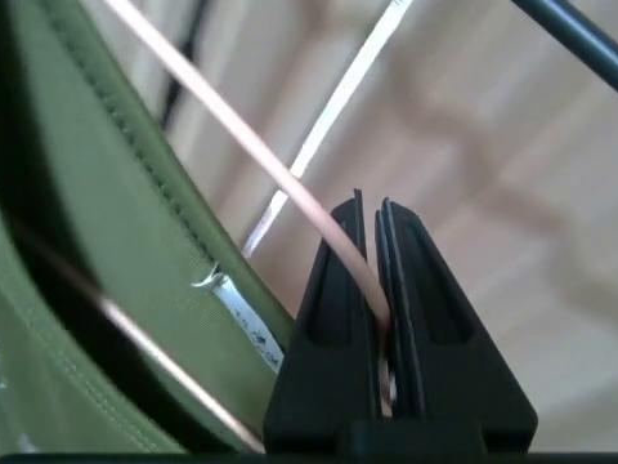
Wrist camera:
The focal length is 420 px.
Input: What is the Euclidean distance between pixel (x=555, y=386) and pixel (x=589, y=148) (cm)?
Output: Somewhere around 43.5 cm.
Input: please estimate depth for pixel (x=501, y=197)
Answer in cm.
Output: Depth: 54.6 cm.
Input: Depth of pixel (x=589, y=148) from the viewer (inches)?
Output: Somewhere near 18.1 in.
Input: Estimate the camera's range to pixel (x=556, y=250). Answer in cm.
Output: About 55.0 cm from the camera.
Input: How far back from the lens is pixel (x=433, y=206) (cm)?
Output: Approximately 61.5 cm.
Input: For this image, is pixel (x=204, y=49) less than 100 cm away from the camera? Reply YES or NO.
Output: YES.
